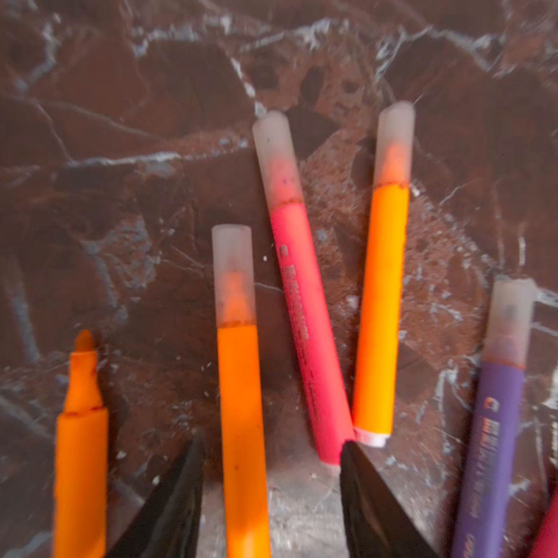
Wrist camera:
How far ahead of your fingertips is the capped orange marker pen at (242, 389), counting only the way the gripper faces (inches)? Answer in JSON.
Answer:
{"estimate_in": 0.9}
